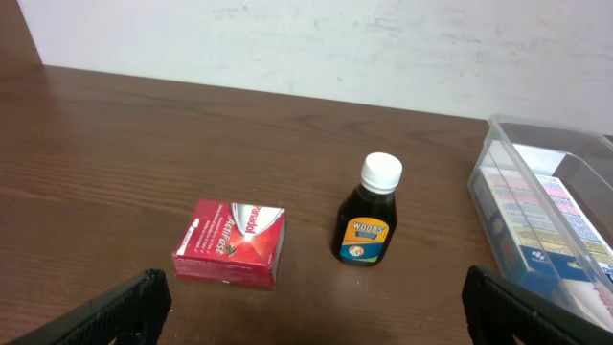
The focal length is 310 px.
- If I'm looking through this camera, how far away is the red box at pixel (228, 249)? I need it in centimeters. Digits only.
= 26.1
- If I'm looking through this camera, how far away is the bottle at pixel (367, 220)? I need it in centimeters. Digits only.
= 26.2
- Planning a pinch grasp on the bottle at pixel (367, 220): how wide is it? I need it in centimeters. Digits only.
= 4.6
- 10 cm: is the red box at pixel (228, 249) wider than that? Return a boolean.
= false
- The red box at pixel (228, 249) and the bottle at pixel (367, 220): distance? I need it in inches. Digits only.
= 4.7
